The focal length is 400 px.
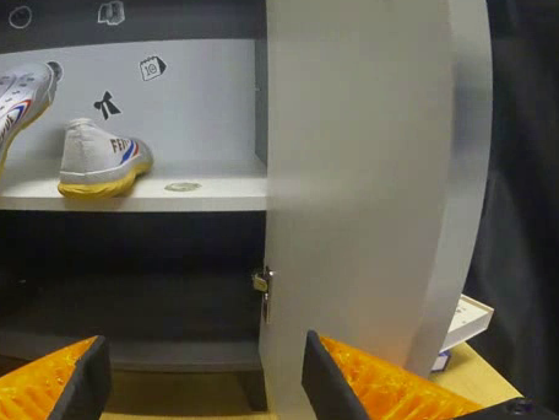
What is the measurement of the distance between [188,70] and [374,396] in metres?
0.569

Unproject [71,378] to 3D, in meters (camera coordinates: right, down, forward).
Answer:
(-0.062, 0.063, 0.101)

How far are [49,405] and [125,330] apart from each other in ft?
1.147

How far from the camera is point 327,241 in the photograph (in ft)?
0.653

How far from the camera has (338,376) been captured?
11.7 centimetres

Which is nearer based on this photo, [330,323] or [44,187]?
[330,323]

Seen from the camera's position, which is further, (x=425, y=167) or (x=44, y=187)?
(x=44, y=187)

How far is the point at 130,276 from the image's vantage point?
1.747 ft

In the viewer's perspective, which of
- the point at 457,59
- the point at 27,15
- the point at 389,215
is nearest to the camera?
the point at 457,59

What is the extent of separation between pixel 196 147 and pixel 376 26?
0.502 m

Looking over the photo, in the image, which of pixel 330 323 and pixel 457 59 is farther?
pixel 330 323

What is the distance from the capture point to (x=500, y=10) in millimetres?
740

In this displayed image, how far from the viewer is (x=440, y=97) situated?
99 mm

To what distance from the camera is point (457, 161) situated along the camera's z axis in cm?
9.9

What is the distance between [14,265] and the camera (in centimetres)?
50.6

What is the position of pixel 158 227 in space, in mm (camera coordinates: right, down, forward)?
(-196, 35, 621)

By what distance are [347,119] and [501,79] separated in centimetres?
90.1

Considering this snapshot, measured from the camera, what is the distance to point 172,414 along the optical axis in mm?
414

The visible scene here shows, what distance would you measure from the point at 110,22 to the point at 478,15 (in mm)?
587

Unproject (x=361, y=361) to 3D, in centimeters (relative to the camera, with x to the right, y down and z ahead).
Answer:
(3.0, 5.8, 12.4)

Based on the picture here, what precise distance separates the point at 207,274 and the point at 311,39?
1.458 ft

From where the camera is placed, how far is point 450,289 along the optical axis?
0.112 metres

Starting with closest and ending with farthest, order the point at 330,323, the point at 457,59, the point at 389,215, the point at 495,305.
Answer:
1. the point at 457,59
2. the point at 389,215
3. the point at 330,323
4. the point at 495,305
